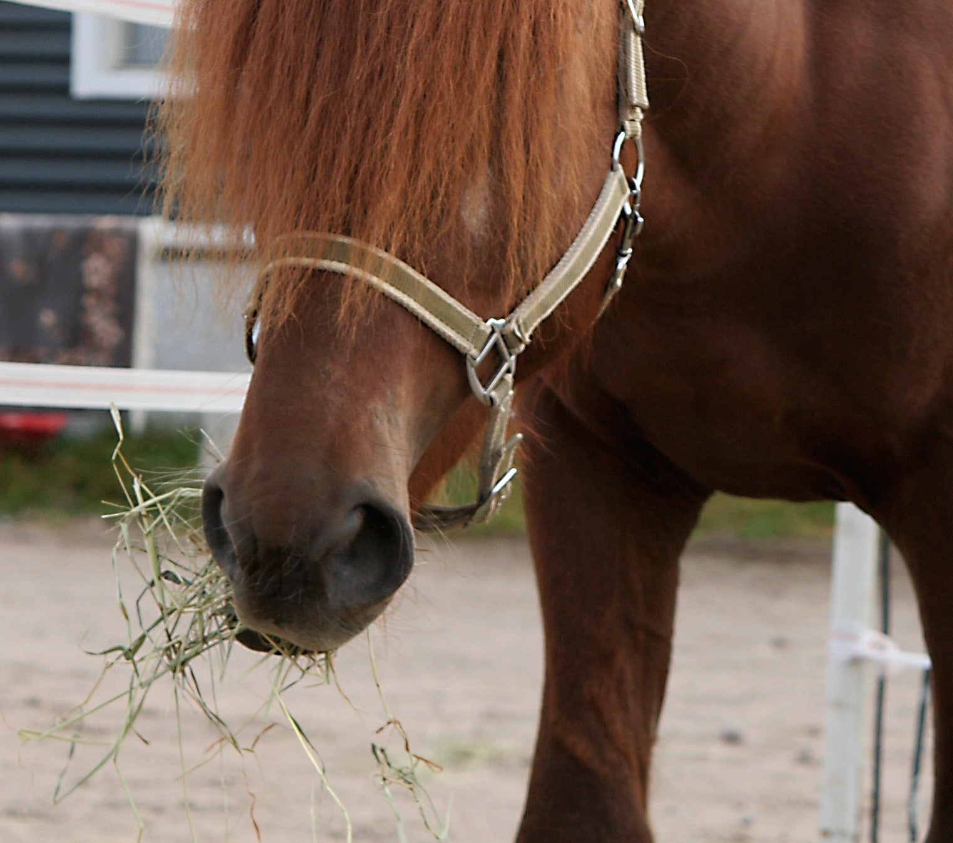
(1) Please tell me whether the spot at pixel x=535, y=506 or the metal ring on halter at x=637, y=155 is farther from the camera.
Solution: the spot at pixel x=535, y=506
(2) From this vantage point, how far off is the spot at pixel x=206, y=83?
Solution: 119.6 cm
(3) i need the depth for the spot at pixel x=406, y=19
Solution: 114.9 cm
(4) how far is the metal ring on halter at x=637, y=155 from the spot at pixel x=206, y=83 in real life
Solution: 27.9 cm
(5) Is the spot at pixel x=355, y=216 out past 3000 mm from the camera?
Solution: no
